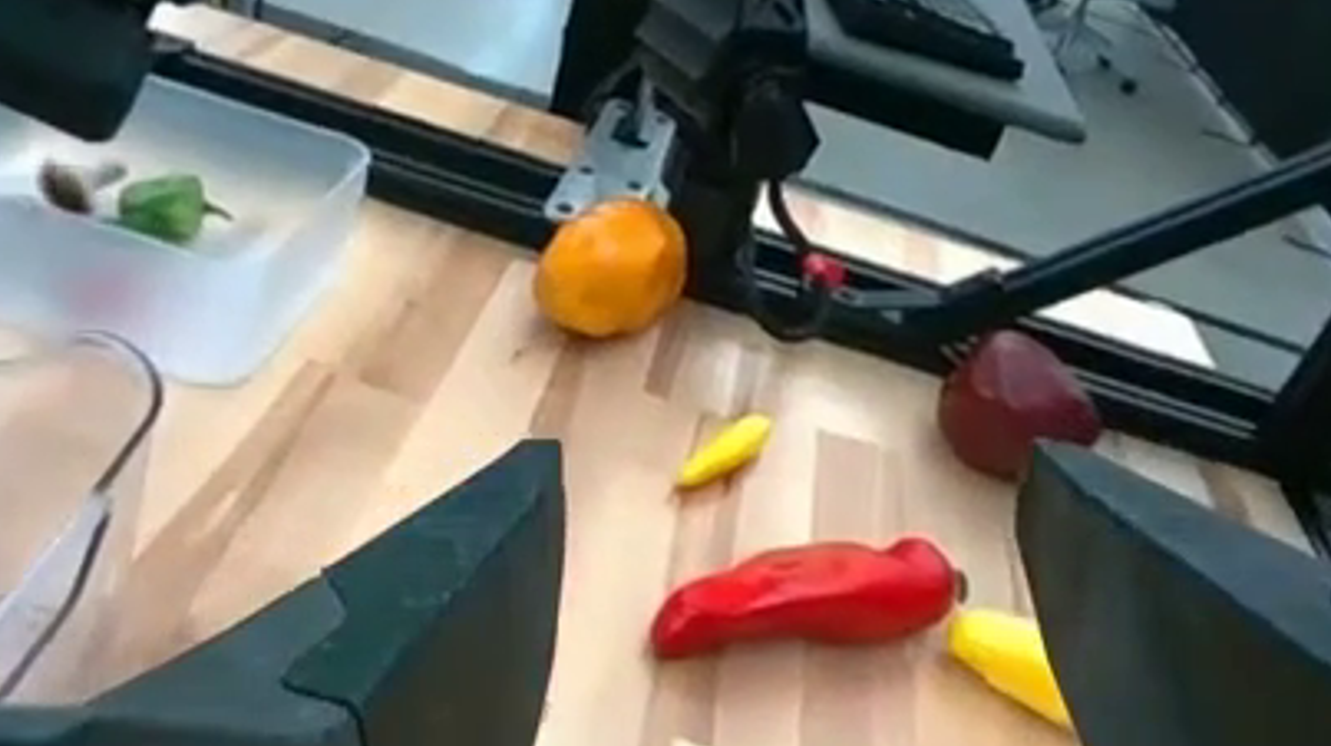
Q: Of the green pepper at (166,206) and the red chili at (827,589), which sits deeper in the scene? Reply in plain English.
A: The more distant is the green pepper.
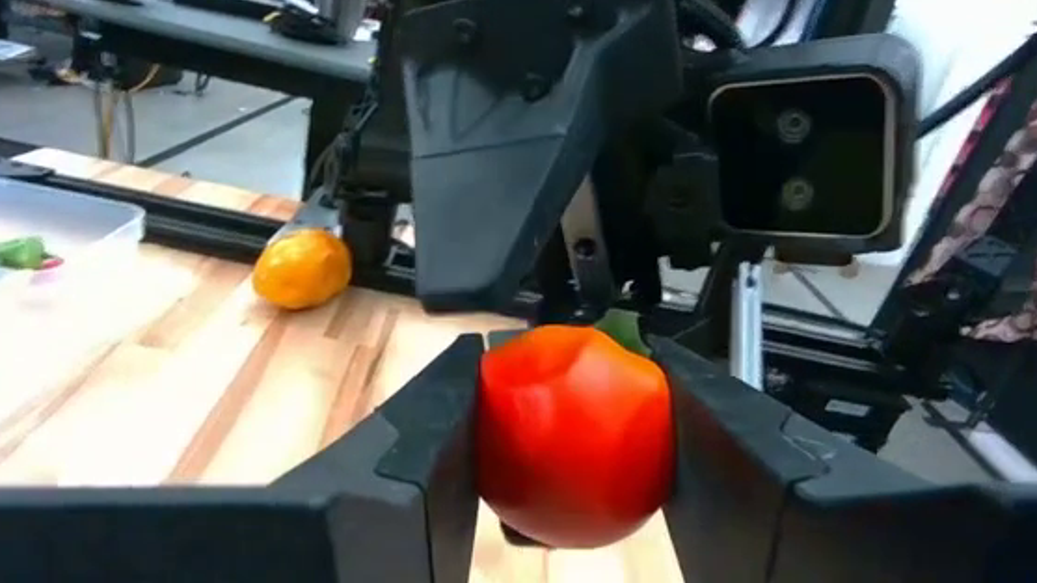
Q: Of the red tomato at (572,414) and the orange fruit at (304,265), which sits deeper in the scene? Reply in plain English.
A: The more distant is the orange fruit.
